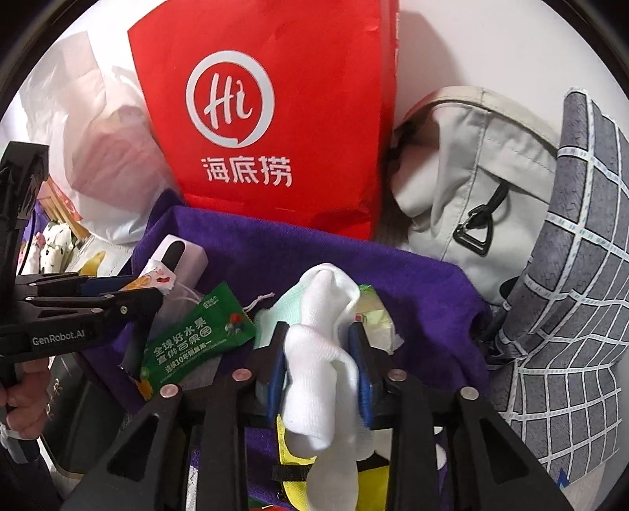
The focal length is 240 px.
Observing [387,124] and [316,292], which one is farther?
[387,124]

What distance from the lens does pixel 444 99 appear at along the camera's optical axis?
0.126 meters

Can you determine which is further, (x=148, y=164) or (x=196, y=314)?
(x=148, y=164)

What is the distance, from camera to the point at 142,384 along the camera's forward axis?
0.474 ft

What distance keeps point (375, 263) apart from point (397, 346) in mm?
72

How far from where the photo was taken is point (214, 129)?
165mm

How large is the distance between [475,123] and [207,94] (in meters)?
0.199

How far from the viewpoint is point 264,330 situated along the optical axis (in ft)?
0.606

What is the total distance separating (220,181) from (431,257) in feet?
0.684

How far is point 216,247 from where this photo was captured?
0.246 meters

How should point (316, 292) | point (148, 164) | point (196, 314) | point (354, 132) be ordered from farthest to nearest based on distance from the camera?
point (148, 164)
point (196, 314)
point (354, 132)
point (316, 292)

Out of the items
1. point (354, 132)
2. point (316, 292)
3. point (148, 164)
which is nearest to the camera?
point (316, 292)

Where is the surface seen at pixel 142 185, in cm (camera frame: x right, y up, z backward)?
(-22.0, 10.2, -23.0)

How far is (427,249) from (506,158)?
0.356 ft

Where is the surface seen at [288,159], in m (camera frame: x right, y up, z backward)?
(-0.024, 0.083, -0.172)

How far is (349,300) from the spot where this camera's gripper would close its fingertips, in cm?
2.4

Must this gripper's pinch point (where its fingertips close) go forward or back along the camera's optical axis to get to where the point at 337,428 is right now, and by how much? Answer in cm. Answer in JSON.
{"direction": "back", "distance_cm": 4.8}

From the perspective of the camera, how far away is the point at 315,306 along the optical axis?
11.2cm

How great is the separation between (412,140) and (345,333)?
0.185m

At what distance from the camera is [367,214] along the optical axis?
0.197m

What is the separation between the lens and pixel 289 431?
0.073 metres

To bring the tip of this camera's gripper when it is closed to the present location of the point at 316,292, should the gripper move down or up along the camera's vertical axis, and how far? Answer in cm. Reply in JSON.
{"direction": "up", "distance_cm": 2.4}

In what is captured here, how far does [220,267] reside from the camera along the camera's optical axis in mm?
235

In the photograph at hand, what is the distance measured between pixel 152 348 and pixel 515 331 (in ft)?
0.912

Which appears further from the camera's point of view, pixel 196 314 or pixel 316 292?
pixel 196 314

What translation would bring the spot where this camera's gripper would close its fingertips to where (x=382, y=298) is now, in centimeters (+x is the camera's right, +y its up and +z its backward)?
(5.2, 1.0, -7.1)

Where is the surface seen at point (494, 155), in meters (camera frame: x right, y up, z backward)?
(0.123, 0.078, -0.124)
